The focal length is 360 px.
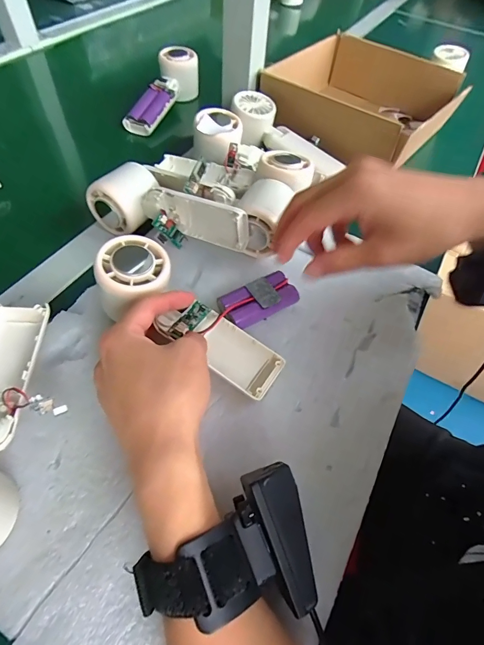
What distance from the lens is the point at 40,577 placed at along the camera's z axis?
209mm

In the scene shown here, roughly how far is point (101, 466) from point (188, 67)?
554 mm

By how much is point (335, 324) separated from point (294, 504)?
0.535ft

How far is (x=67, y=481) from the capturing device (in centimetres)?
23.7

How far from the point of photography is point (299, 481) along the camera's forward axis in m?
0.248

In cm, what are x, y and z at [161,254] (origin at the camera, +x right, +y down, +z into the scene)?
(-6.4, -5.4, 28.7)

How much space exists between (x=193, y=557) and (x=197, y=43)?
1.243 m

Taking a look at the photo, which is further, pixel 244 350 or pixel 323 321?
pixel 323 321

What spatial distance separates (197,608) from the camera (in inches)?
5.97

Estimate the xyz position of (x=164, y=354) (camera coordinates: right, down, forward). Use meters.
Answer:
(-0.046, 0.019, 0.216)

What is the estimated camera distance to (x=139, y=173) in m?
0.361

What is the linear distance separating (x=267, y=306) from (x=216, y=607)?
208mm

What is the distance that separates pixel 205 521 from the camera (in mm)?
173

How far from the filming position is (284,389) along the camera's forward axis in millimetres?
286

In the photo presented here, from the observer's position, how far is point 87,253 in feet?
1.198

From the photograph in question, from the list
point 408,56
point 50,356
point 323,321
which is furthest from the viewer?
point 408,56

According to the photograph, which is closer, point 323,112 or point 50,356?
point 50,356

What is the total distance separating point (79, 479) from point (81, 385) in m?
0.068

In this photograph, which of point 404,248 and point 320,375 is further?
point 320,375

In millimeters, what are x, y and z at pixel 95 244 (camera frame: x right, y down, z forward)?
(-152, -81, 374)

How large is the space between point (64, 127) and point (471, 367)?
3.817ft

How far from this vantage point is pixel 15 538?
0.218 m

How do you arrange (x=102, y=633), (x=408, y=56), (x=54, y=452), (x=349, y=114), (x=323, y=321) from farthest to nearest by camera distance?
(x=408, y=56) → (x=349, y=114) → (x=323, y=321) → (x=54, y=452) → (x=102, y=633)
